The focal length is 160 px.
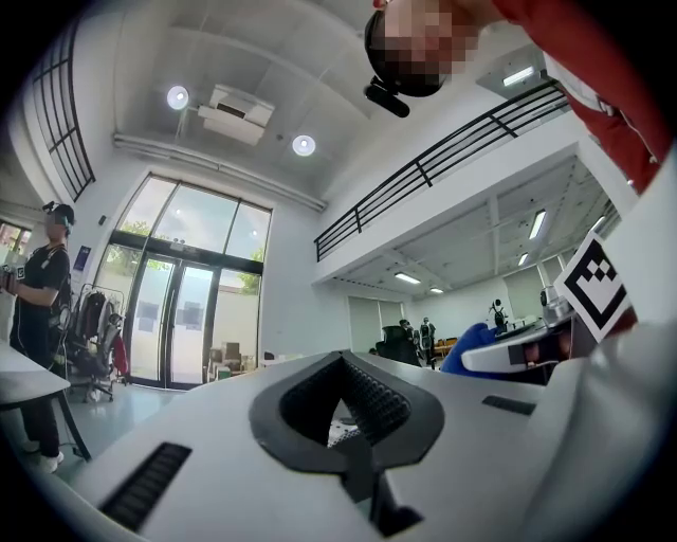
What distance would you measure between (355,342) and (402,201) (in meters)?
3.868

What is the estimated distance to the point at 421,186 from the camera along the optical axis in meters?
2.372

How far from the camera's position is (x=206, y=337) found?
2460 millimetres

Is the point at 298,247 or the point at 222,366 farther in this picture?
the point at 298,247

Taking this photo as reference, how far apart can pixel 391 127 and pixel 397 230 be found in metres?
2.863

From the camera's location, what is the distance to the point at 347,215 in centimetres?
362.7

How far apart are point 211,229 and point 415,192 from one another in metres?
4.406

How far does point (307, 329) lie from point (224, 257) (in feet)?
8.264

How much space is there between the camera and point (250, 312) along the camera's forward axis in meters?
3.173

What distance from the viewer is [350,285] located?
16.293 ft

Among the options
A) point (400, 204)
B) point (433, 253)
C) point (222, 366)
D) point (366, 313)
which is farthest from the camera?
point (366, 313)

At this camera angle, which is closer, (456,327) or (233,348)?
(233,348)

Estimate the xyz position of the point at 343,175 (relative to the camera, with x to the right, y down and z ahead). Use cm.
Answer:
(13.0, -267.4, 405.7)

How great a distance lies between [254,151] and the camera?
11.910 feet

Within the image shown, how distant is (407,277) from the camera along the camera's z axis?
397.4 cm

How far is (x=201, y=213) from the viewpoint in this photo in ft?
10.059

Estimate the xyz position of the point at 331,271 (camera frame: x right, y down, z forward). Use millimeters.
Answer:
(-153, 4, 3491)
